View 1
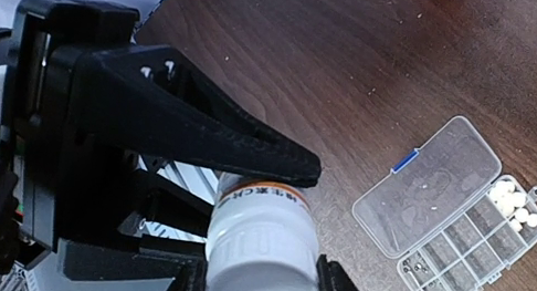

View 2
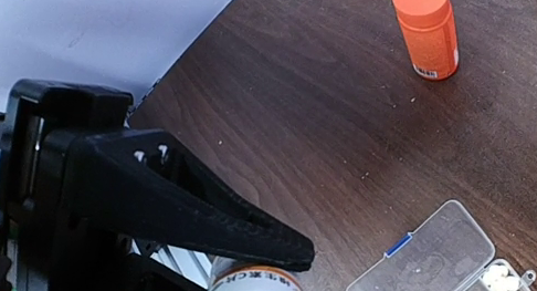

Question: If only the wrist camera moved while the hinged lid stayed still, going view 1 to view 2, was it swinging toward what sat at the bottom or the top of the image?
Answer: the top

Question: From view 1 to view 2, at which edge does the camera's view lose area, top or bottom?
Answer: bottom

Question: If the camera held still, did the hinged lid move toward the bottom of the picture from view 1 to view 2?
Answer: yes

